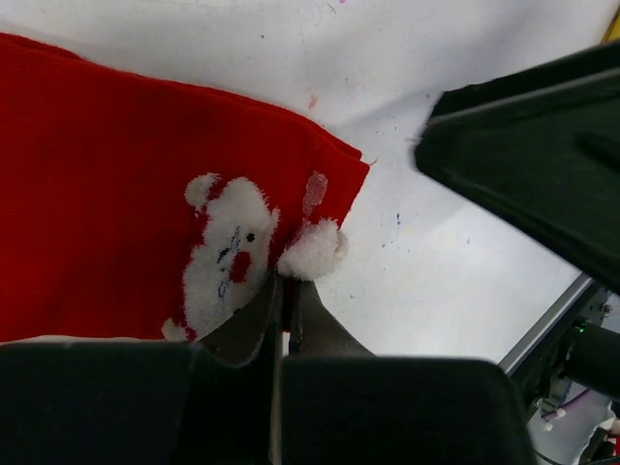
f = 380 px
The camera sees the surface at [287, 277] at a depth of 0.135 metres.
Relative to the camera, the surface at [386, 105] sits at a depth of 0.174 metres.
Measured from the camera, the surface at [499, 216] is 0.093 metres away.
